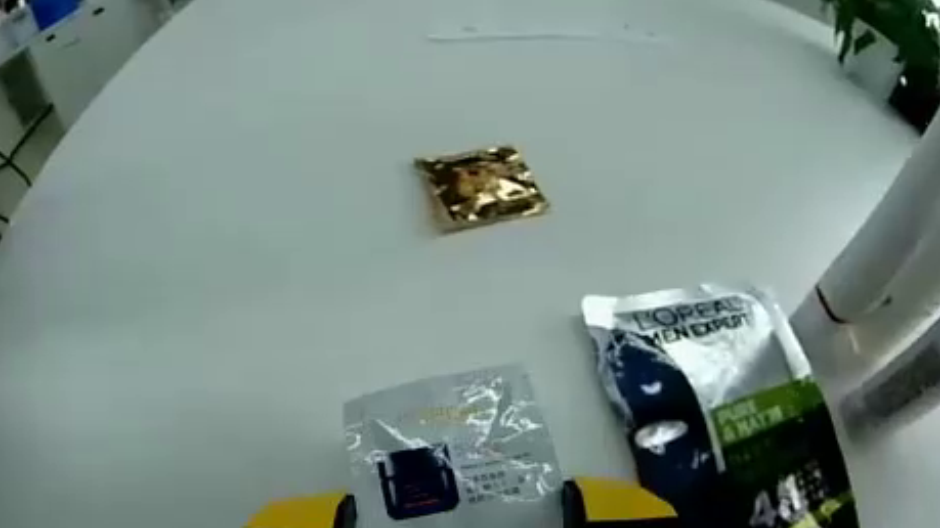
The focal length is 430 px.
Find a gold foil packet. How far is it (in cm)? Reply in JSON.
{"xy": [480, 187], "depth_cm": 23.7}
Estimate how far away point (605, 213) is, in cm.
22.4
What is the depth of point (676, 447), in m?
0.143
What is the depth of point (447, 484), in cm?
11.6
